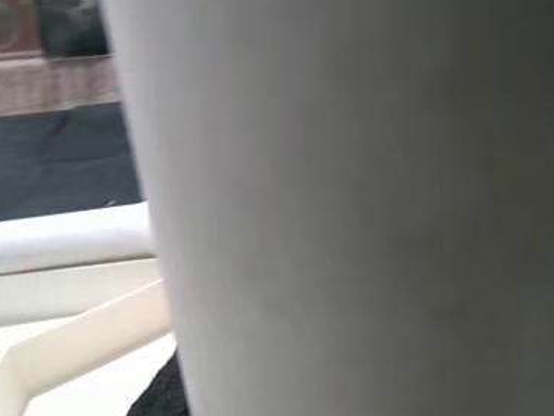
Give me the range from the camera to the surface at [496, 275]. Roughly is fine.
48 mm
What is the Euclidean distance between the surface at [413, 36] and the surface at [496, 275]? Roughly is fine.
20 mm
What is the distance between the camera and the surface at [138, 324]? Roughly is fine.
340 mm
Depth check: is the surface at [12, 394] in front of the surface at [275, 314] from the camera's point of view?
Nope
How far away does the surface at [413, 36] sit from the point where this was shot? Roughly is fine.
43 mm
